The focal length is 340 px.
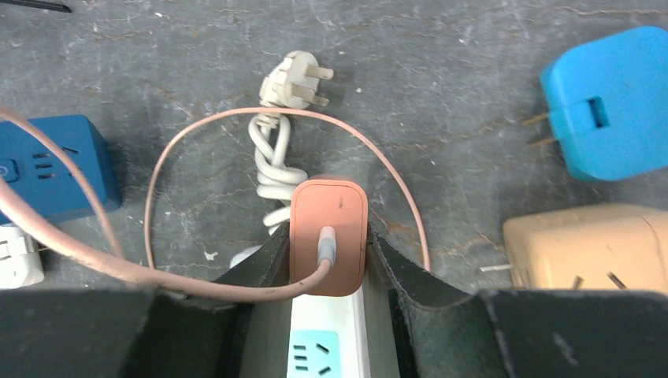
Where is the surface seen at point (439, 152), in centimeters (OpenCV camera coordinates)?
(6.3, -2.2, 19.9)

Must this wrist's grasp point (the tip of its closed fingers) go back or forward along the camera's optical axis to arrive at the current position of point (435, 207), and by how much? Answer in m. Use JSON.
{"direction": "forward", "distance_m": 0.052}

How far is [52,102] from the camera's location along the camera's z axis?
277 millimetres

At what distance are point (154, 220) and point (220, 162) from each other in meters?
0.073

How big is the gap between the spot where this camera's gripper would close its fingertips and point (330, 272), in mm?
30

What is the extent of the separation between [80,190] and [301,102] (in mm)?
145

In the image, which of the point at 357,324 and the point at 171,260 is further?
the point at 171,260

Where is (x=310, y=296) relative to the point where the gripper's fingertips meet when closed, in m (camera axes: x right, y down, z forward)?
(-0.011, 0.043, 0.043)

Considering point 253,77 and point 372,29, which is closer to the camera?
point 372,29

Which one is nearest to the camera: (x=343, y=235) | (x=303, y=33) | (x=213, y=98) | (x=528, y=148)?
(x=343, y=235)

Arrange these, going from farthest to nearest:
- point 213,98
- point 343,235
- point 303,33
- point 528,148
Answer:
point 213,98, point 303,33, point 528,148, point 343,235

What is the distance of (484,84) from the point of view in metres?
0.190

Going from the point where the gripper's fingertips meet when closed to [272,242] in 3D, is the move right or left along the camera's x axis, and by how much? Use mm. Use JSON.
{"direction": "left", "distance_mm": 19}

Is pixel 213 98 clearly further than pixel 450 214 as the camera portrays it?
Yes

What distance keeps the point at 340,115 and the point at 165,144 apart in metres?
0.134

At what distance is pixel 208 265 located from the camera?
0.246 meters

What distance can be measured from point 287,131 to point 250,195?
0.056 metres

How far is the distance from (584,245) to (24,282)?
0.372 m

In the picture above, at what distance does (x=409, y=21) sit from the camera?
0.652ft

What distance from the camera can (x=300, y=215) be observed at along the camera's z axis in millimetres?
121

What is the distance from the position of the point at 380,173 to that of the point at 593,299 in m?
0.176

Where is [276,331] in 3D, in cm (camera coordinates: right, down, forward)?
(-1.6, 4.2, 10.0)

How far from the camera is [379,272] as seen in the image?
0.096 m

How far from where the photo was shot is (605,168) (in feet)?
0.511

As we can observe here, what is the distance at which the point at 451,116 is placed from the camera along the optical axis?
0.642 feet

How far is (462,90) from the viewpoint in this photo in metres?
0.193

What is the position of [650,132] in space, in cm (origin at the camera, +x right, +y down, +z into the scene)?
(14.4, -2.6, 15.2)
